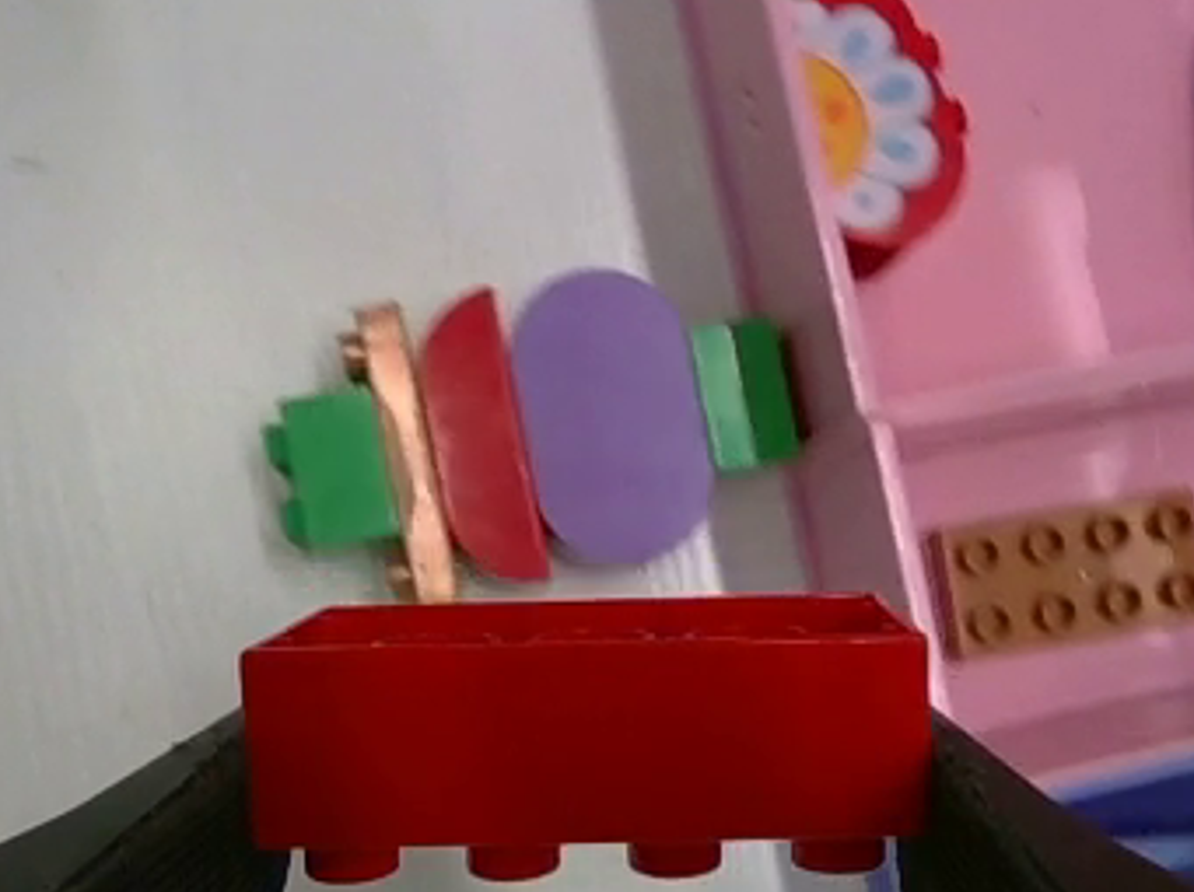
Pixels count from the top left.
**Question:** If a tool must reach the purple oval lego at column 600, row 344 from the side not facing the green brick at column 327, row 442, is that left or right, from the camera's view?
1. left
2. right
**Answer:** 2. right

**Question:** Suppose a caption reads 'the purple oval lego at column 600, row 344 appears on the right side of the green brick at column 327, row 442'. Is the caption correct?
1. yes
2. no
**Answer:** 1. yes

